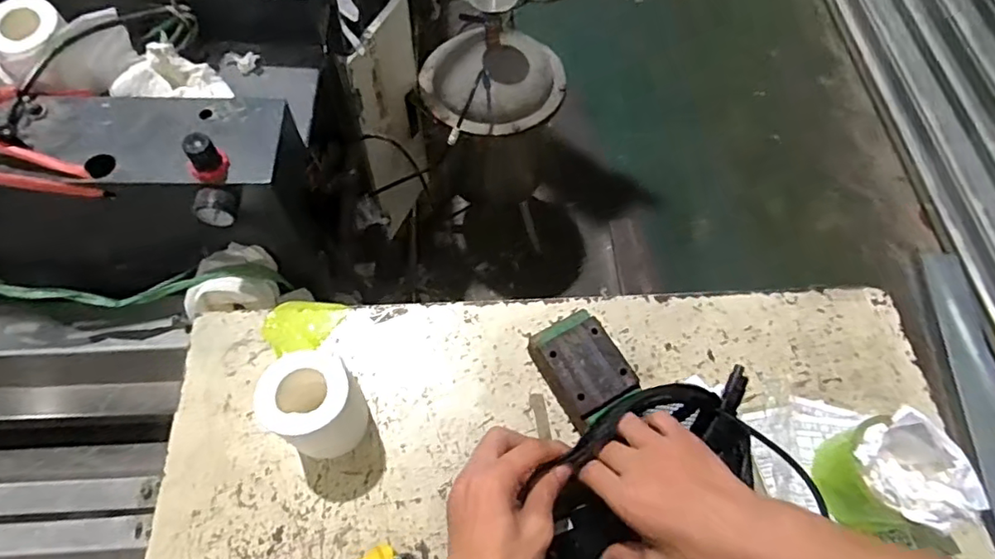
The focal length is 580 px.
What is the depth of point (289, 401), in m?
0.503
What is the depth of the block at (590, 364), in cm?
59.4
